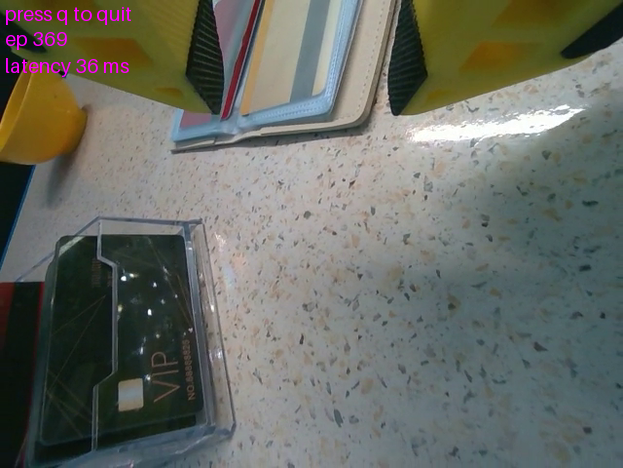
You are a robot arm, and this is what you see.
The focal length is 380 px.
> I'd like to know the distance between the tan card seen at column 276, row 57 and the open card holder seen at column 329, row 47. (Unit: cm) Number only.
3.3
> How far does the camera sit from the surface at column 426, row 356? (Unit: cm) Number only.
10.7
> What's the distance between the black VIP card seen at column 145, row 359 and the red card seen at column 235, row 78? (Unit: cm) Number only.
14.4
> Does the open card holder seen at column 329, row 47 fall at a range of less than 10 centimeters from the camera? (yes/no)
no
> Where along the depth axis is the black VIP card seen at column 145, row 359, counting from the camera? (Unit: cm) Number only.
15.2
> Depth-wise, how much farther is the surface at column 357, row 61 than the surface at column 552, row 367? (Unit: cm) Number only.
6.7
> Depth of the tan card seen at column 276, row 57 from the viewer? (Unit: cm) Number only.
17.9
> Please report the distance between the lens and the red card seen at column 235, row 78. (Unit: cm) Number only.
20.0
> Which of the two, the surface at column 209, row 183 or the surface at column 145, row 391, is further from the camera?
surface at column 209, row 183
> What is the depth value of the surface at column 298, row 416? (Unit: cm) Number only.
13.1
